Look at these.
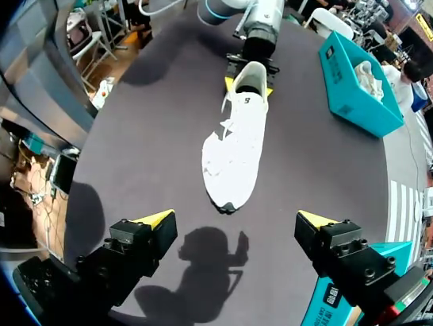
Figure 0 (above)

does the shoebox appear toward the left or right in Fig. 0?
right
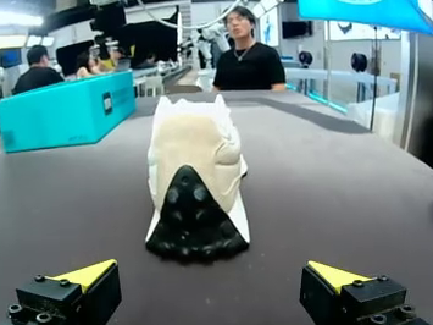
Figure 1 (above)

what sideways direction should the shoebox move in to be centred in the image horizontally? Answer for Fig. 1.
right
